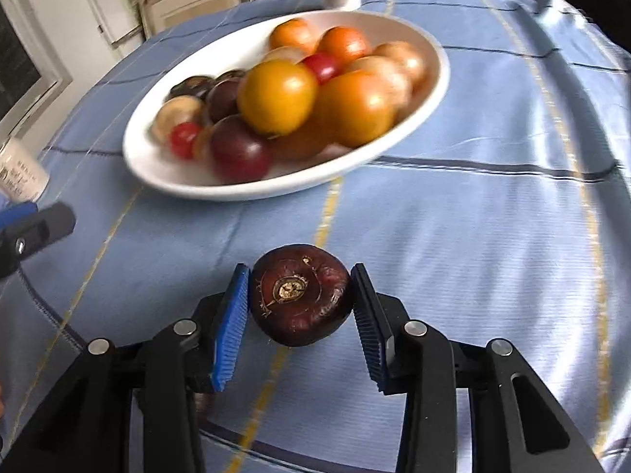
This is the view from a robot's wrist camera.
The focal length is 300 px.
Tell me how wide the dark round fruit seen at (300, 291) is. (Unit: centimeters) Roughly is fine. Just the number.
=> 4
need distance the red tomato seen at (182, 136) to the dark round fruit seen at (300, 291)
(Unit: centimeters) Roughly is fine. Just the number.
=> 14
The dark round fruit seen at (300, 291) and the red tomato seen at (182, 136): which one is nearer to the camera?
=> dark round fruit
